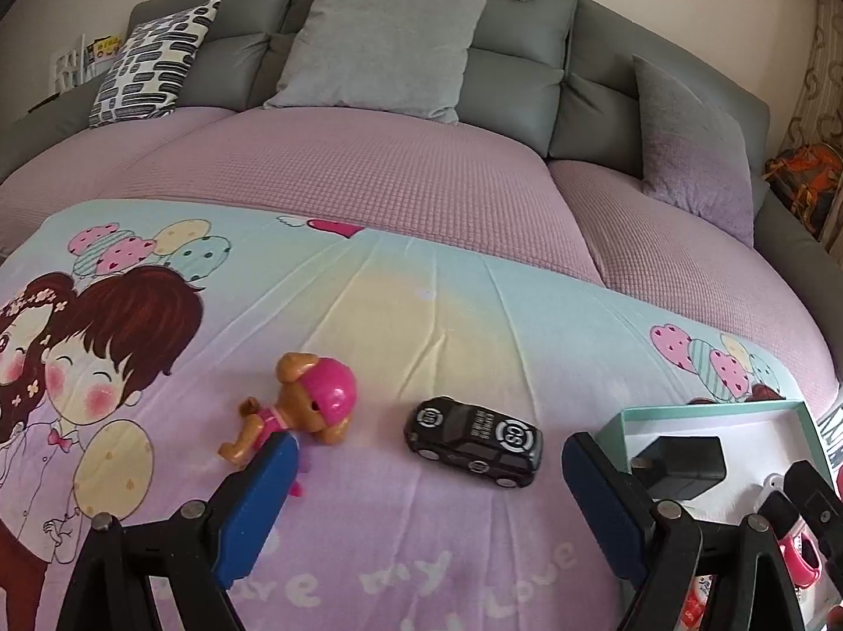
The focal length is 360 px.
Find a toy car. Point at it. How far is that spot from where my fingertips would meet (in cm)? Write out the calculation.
Where the fingertips would meet: at (427, 432), depth: about 13.1 cm
Toy car: at (488, 443), depth: about 16.2 cm
Ahead = object depth - fingertip depth = 16.2 - 13.1 = 3.1 cm
Right of the fingertips: about 2.9 cm
Down from the fingertips: about 1.4 cm
Total distance = sqrt(ahead^2 + right^2 + down^2) = sqrt(3.1^2 + 2.9^2 + 1.4^2) = 4.5 cm
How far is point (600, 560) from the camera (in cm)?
14.8
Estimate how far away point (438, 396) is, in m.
0.203
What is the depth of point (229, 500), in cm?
7.3
